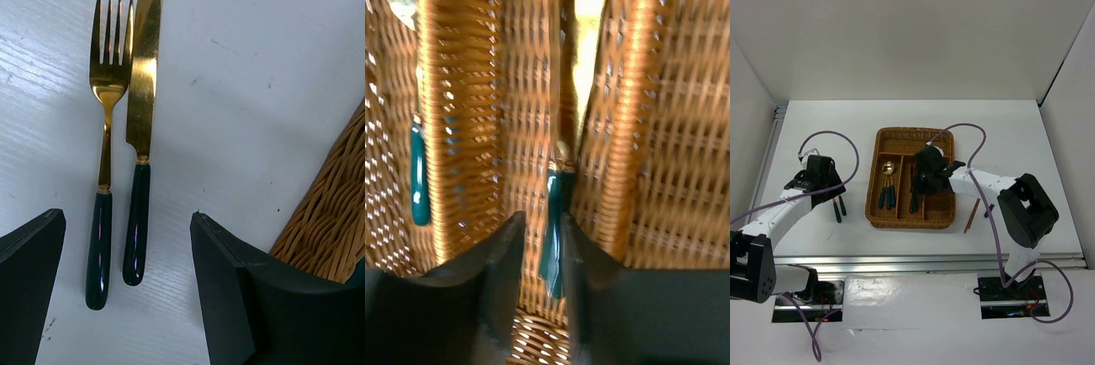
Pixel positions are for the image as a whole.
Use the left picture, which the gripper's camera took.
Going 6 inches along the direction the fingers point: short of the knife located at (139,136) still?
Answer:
nope
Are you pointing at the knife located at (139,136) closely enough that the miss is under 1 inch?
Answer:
yep
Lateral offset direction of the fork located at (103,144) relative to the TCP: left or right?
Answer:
left
